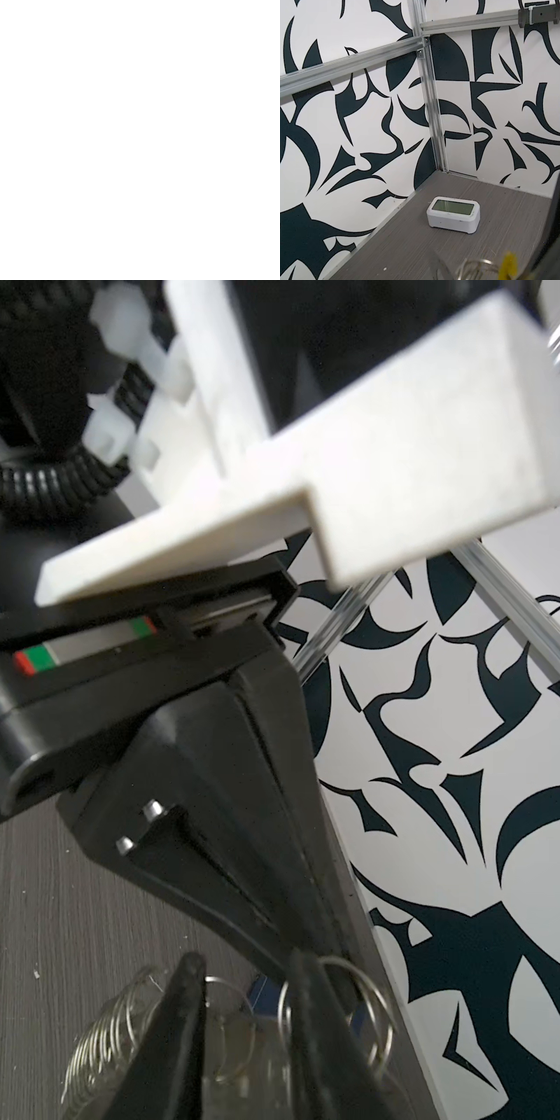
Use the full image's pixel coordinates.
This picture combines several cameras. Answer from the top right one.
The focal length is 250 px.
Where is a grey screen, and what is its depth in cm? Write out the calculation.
Position in the image: (453, 207)
Edge pixels: (433, 204), (472, 210)
Apparent span = sqrt((472 - 433)**2 + (210 - 204)**2) = 39 px
Real span ~ 11.0 cm
Distance = focal length * real span / apparent span = 250 * 11.0 / 39 = 70.5 cm
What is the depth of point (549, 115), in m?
0.69
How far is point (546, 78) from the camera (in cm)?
64.8
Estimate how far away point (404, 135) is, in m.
0.80
